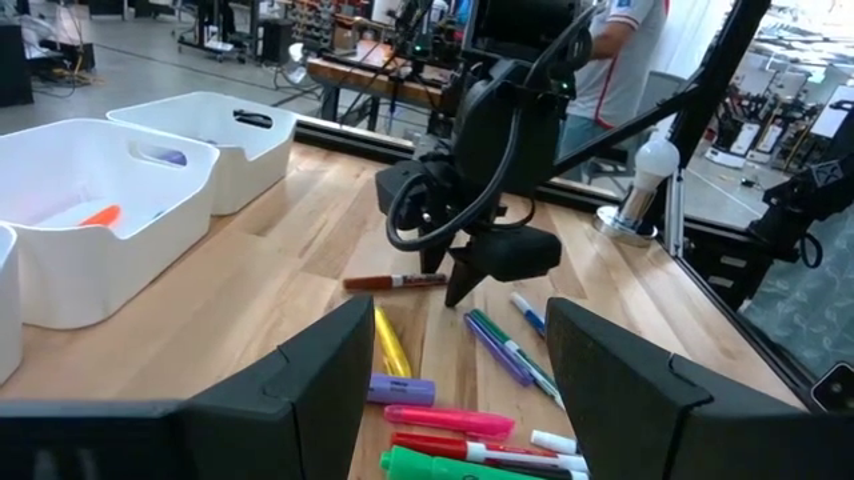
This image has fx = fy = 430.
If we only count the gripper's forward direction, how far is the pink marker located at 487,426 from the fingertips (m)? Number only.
0.131
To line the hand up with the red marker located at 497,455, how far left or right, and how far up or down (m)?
0.031 right, 0.158 down
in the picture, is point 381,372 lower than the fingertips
yes
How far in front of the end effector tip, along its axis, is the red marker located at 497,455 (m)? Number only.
0.108
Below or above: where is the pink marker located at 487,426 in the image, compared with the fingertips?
below
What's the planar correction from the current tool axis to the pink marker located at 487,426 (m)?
0.028 right, 0.156 down
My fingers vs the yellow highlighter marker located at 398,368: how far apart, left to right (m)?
0.034 left
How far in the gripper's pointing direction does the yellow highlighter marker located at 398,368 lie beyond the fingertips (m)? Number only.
0.169
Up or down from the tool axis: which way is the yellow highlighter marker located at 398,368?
down
